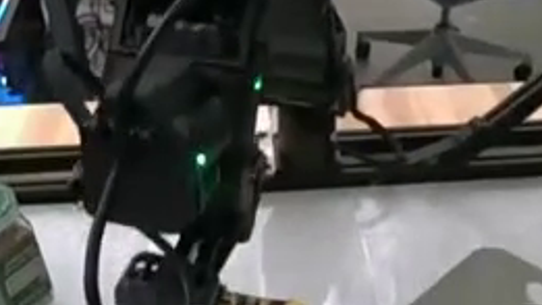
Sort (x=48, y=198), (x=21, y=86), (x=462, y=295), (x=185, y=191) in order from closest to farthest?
(x=185, y=191)
(x=462, y=295)
(x=48, y=198)
(x=21, y=86)

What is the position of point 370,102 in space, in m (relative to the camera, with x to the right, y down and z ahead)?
(0.117, -0.057, 0.789)

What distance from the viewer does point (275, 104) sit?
2.024 feet

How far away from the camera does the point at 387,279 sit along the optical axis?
56.7 cm

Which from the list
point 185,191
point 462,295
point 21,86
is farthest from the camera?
point 21,86

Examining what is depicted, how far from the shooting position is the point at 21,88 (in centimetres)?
181.6

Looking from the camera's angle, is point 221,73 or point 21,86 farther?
point 21,86

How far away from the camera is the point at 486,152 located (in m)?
0.687

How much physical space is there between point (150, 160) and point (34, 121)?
1.630 ft

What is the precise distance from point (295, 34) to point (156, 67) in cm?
25.8

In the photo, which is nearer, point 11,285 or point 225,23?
point 225,23

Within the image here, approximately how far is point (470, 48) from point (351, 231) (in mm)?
1999

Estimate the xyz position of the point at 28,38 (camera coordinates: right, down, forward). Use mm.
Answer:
(-636, -295, 1845)

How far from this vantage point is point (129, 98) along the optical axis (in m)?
0.310

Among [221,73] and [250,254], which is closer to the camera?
[221,73]

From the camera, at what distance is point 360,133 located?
2.385 ft

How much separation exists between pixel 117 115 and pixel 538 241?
17.09 inches

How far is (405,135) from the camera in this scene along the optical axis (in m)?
0.713

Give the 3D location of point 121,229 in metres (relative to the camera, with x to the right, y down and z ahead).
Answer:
(-0.138, 0.072, 0.628)

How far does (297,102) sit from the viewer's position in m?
0.609

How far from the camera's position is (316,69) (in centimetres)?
58.4

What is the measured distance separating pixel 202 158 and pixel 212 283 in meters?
0.107

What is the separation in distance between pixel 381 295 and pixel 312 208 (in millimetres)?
125
